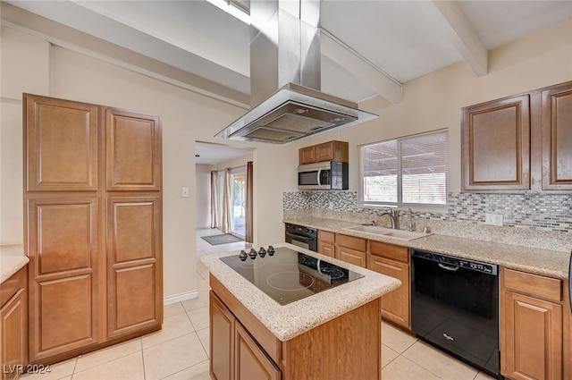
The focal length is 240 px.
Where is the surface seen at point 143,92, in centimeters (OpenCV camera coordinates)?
(-162, -111, 272)

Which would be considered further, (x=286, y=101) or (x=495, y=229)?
(x=495, y=229)

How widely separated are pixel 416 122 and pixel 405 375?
97.9 inches

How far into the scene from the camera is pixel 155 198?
2.27 meters

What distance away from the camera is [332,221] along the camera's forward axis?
3727 mm

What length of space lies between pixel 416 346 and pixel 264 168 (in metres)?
2.83

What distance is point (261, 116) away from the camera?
4.51 ft

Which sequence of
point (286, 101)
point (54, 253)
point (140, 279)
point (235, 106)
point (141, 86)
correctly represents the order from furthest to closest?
point (235, 106) → point (141, 86) → point (140, 279) → point (54, 253) → point (286, 101)

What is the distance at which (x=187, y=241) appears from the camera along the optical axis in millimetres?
3045

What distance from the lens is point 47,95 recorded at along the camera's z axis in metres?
2.18

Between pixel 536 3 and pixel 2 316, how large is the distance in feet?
13.4

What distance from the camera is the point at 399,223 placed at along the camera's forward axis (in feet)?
9.52

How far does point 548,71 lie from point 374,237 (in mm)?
1945

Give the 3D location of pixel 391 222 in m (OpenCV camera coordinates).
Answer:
(1.30, 0.40, 2.94)

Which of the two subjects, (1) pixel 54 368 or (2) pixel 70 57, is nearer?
(1) pixel 54 368

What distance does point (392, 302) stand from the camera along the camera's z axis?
2.35 m

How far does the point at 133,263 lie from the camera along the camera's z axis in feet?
7.11

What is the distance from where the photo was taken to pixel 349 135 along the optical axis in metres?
3.58

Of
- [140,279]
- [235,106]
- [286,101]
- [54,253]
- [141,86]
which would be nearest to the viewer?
[286,101]

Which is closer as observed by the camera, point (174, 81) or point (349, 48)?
point (349, 48)

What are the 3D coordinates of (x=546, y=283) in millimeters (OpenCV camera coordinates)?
(1605, 578, 1472)

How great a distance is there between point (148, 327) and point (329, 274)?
195 centimetres

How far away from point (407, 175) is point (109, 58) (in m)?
3.55
